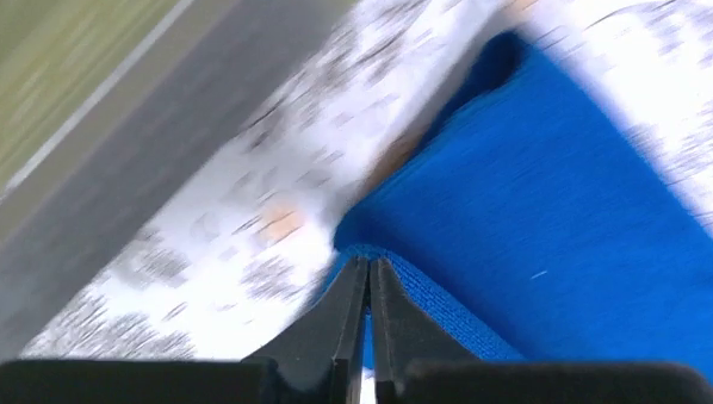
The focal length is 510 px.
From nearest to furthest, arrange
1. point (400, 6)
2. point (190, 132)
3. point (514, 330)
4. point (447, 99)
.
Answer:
point (190, 132)
point (400, 6)
point (447, 99)
point (514, 330)

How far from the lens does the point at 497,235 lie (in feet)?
0.684

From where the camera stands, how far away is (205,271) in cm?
16.6

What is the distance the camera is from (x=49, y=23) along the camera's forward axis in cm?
11.8

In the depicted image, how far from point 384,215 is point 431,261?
1.32 inches

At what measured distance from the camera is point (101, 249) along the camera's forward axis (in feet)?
0.210

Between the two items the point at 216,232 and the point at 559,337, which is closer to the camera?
the point at 216,232

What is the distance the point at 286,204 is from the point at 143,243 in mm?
44

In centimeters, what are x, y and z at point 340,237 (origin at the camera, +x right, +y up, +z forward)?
(-0.5, -1.3, 18.1)

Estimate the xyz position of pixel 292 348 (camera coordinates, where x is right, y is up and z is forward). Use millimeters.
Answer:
(-10, -24, 83)

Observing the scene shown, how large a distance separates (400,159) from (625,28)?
99mm

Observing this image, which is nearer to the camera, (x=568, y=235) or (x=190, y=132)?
(x=190, y=132)

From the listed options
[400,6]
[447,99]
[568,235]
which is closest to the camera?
[400,6]

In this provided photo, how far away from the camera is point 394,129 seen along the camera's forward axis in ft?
0.551

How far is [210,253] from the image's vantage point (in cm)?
16.3

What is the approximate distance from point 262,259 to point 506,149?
0.095 m

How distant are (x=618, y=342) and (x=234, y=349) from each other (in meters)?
0.217

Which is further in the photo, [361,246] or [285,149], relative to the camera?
[361,246]

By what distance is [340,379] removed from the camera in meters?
0.068

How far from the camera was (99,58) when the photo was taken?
0.413ft

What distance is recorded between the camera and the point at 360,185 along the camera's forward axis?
0.173m

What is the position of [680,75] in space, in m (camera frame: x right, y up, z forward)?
(0.136, 0.053, 0.208)

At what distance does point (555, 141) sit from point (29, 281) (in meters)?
0.175
